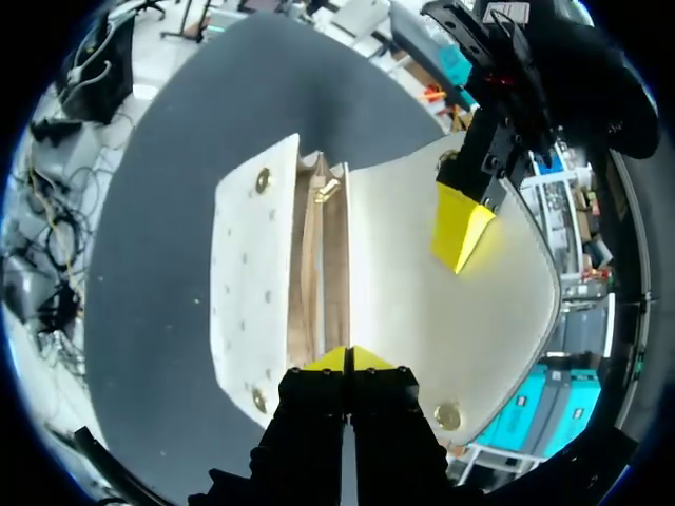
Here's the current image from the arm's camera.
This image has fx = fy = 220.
> Give me the depth of the surface at [173, 173]. In cm, please. A rough figure will do. Just the number.
18
> Of the surface at [267, 90] and the surface at [455, 245], which sits deeper in the scene?
surface at [267, 90]
> Determine whether the surface at [355, 135] or the surface at [484, 188] is closer to the camera.
surface at [484, 188]
> From the camera, how far is the surface at [329, 381] in cm? A rough figure will do. Just the number.
7
> Where along the depth axis is the surface at [419, 89], counting from the camera in cm? A rough figure will do. Just the number.
208
> So how far is the surface at [173, 173] from the surface at [419, 89] in cm? A rough figure will do. Just the number.
300
